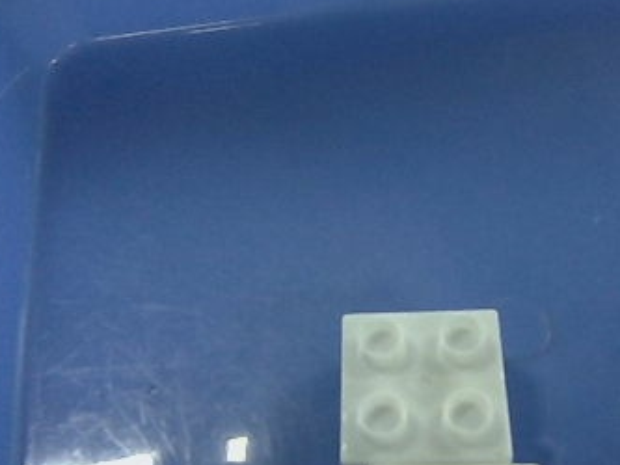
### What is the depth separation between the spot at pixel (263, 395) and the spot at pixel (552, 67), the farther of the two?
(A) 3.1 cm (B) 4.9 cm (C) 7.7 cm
B

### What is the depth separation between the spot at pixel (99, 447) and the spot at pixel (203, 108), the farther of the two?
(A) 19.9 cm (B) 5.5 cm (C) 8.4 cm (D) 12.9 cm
B

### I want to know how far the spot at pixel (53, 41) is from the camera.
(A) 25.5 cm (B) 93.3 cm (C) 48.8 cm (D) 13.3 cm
A

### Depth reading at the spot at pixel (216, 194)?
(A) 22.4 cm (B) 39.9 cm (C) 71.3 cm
A

